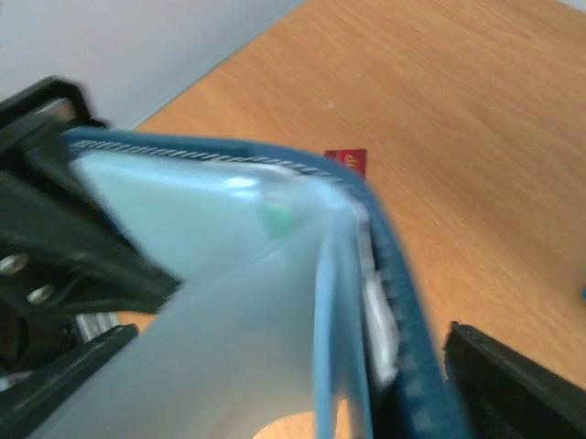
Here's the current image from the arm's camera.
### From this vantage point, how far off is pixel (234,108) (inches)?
In camera coordinates, pixel (234,108) has a depth of 21.0 in.

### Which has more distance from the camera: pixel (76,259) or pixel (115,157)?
Checking pixel (115,157) against pixel (76,259), the farther from the camera turns out to be pixel (76,259).

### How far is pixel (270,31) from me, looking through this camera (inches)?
The picture puts pixel (270,31) at a depth of 22.8 in.

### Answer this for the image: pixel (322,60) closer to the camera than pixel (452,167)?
No.

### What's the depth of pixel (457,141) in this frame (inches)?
In this image, the depth of pixel (457,141) is roughly 16.6 in.

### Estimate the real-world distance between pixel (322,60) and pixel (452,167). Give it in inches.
The estimated distance from pixel (452,167) to pixel (322,60) is 9.8 in.

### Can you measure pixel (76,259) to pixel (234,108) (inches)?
The estimated distance from pixel (234,108) to pixel (76,259) is 18.1 in.

